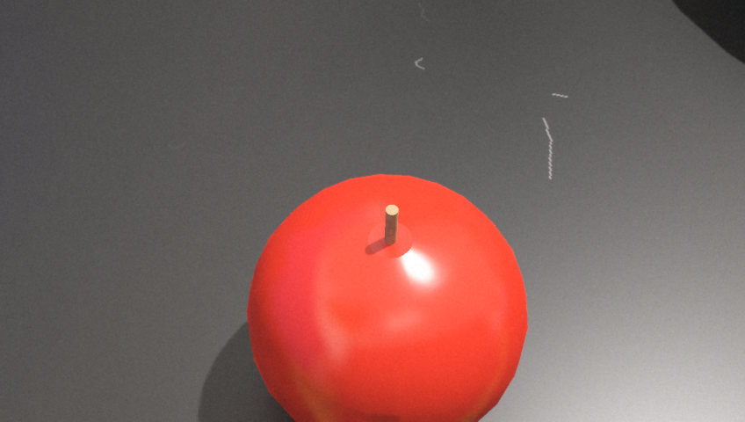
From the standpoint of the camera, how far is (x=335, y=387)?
0.577 ft

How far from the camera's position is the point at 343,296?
0.175 m

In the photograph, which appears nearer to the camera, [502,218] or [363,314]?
[363,314]

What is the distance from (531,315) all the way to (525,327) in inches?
1.72

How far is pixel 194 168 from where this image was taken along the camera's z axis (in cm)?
26.7

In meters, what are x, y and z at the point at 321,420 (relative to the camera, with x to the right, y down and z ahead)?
(-0.010, 0.043, 0.182)

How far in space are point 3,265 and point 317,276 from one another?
0.113 meters

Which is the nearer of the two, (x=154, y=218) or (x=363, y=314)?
(x=363, y=314)

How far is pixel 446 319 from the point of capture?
174 millimetres

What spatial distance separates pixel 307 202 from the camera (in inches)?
7.78

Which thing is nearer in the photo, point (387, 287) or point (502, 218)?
point (387, 287)

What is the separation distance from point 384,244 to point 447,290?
0.016m

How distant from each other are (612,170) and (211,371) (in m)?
0.133

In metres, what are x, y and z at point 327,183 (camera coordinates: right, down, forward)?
(-0.014, -0.008, 0.264)

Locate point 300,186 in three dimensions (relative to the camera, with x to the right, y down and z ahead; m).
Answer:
(-0.021, -0.007, 0.263)

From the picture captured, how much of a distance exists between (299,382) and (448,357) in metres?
0.031

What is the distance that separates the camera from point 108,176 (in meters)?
0.264

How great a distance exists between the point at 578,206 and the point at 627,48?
0.072m

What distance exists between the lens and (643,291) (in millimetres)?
242

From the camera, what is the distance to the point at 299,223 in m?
0.190

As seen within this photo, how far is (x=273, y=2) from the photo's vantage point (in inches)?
12.30
